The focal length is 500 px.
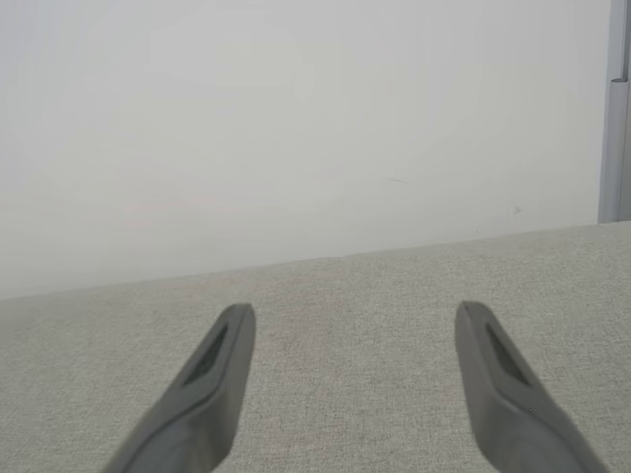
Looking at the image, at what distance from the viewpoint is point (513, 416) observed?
0.254ft

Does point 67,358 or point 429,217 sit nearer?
point 67,358

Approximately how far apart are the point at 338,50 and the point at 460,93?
5.99 inches

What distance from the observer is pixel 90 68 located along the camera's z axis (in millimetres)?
602

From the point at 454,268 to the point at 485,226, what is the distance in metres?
0.261

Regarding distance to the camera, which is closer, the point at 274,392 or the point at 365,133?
the point at 274,392

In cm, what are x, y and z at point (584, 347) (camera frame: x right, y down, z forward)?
(16.7, 6.9, 29.9)

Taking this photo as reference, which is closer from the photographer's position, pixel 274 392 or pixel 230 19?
pixel 274 392

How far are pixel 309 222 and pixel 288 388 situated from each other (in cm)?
37.5

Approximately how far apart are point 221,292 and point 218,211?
0.238m

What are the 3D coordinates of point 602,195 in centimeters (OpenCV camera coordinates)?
(36.7, -5.2, 61.4)

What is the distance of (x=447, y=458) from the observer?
0.824 feet

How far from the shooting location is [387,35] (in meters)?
0.554

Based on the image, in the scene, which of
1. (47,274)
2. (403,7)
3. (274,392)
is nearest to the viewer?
(274,392)

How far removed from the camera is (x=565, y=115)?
573 mm

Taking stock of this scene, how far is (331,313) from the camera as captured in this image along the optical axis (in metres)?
0.386

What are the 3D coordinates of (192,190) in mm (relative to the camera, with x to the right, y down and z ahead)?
(-163, -60, 667)

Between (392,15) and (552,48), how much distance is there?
0.184 meters

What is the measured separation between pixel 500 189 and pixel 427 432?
1.416 feet

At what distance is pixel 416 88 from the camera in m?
0.579

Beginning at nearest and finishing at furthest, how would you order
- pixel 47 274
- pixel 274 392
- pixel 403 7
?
pixel 274 392
pixel 403 7
pixel 47 274

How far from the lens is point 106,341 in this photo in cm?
42.0

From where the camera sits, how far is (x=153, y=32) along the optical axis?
22.72 inches
